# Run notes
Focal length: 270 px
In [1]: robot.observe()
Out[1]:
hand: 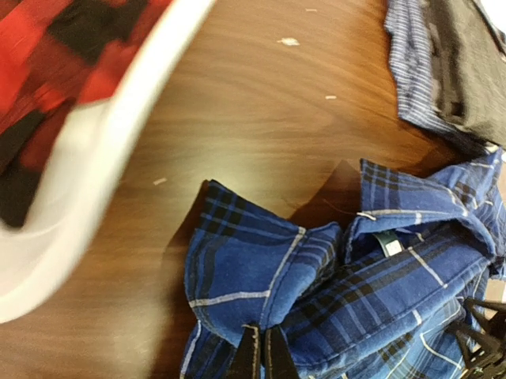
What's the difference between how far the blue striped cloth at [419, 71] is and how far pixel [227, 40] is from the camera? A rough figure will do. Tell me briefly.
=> 5 cm behind.
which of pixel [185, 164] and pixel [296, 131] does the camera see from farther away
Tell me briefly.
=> Farther: pixel [296, 131]
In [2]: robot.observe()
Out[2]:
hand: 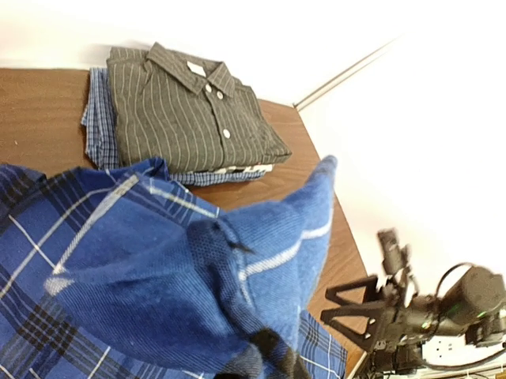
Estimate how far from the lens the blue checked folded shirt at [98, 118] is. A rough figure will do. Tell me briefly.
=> 29 cm or so.
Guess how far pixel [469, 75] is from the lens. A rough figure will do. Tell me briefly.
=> It's about 50 cm away.
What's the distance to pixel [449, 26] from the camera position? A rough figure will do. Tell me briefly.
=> The depth is 50 cm.
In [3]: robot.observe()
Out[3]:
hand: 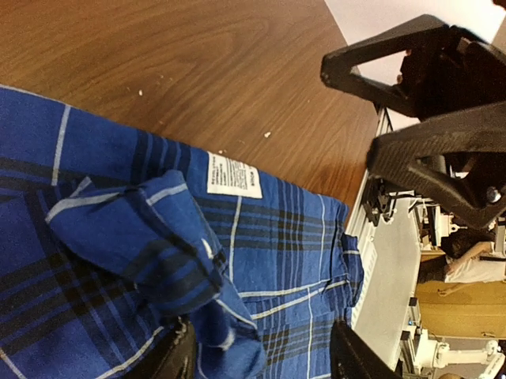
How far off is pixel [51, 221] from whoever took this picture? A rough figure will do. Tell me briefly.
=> Close to 10 cm.
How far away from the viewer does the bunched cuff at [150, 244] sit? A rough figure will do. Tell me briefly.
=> 11 cm.
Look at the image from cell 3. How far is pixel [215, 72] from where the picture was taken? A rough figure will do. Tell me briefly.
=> Depth: 20 cm.
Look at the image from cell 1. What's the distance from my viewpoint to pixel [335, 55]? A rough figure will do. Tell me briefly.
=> The camera is 20 cm from pixel [335, 55].
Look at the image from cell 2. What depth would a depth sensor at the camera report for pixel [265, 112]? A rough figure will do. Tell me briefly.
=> Roughly 65 cm from the viewpoint.
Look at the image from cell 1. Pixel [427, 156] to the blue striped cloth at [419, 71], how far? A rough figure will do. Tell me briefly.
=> 10 cm or so.
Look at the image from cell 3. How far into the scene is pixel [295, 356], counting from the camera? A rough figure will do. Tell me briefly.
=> Depth: 23 cm.
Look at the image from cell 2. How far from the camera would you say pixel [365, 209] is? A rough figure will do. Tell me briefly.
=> Looks like 73 cm.
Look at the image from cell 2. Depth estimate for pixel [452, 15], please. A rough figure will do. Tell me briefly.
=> It's 49 cm away.
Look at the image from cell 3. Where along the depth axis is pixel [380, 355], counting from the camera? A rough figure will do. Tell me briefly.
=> Around 47 cm.
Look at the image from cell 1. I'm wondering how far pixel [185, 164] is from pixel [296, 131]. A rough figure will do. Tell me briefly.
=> My estimate is 8 cm.
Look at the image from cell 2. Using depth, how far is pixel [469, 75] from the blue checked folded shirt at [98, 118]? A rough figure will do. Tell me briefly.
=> Around 82 cm.
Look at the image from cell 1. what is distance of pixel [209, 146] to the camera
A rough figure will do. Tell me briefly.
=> Looks like 16 cm.
